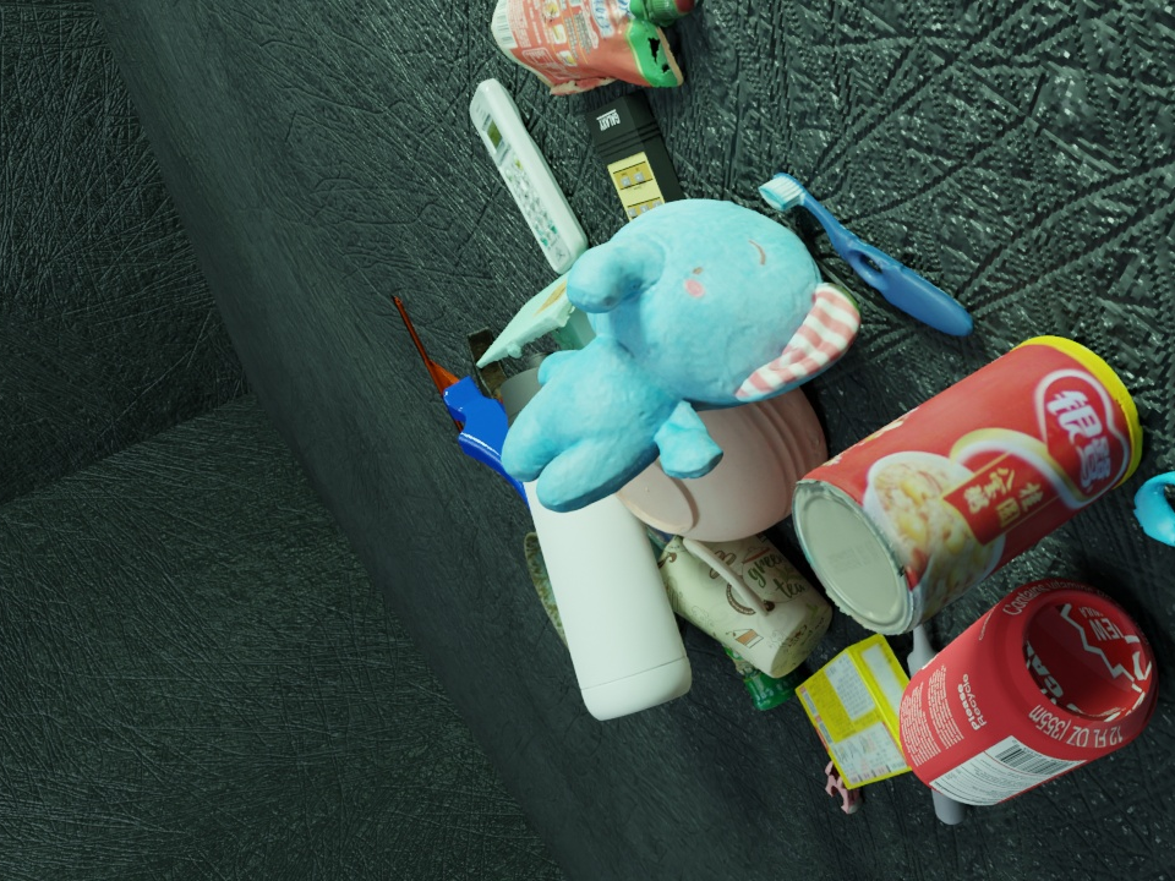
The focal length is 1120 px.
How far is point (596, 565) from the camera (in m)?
0.688
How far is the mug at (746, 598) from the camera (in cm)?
71.0
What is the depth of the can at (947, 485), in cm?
42.0
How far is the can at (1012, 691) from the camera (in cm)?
51.3
